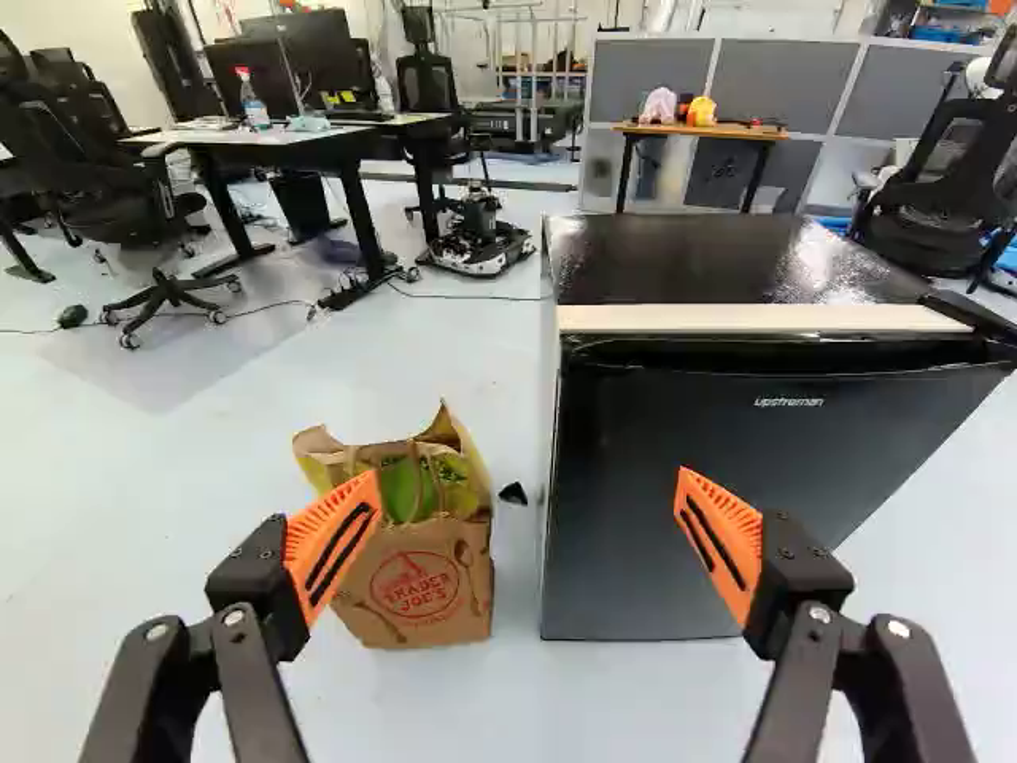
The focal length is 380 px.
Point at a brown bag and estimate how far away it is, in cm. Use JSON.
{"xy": [418, 587], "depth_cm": 77.3}
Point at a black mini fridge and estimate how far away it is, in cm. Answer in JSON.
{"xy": [750, 350], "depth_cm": 35.6}
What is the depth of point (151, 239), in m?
1.664
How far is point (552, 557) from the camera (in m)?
0.605
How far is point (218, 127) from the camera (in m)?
1.703
